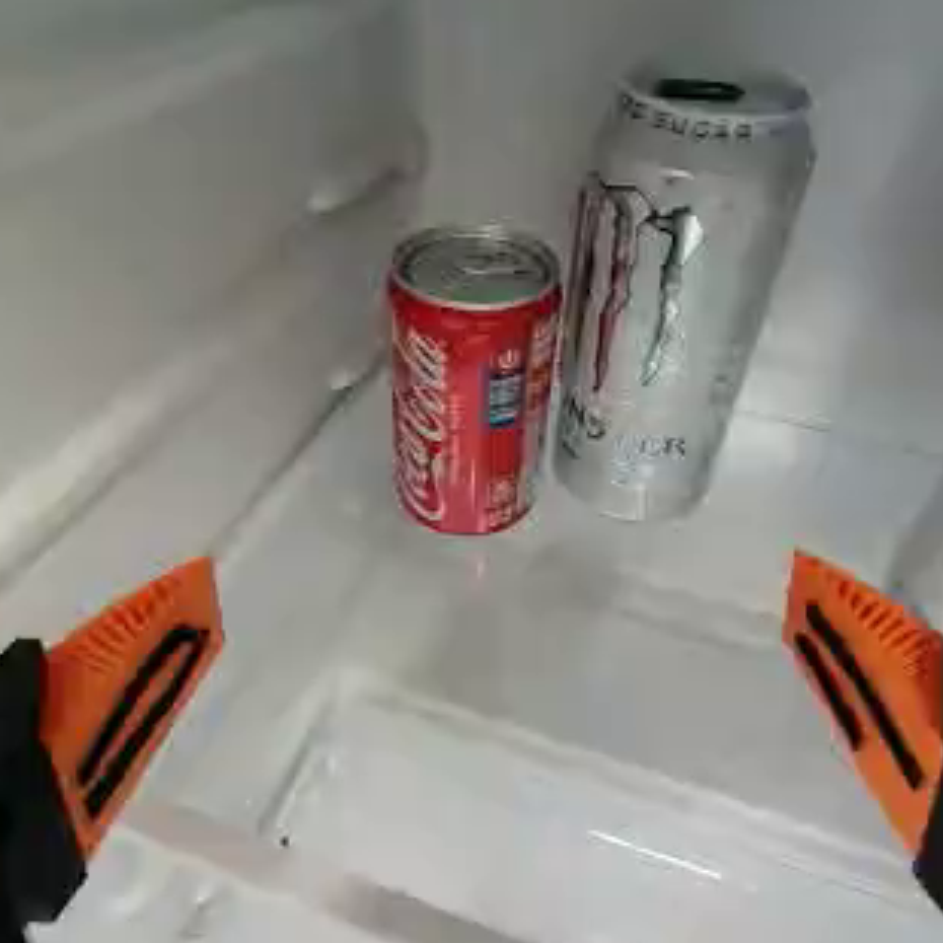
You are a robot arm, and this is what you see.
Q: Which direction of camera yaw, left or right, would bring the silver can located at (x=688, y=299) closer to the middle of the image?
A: Right
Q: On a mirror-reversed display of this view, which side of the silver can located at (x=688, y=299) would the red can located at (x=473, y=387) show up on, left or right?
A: Right
